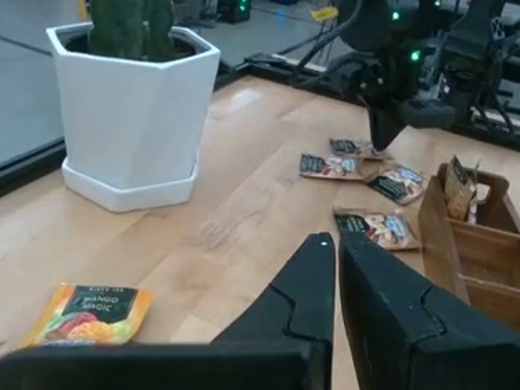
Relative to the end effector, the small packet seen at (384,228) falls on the right.
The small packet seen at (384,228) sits 43.1cm from the camera.
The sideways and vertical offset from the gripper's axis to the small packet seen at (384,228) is 7.9cm right and 14.9cm down.
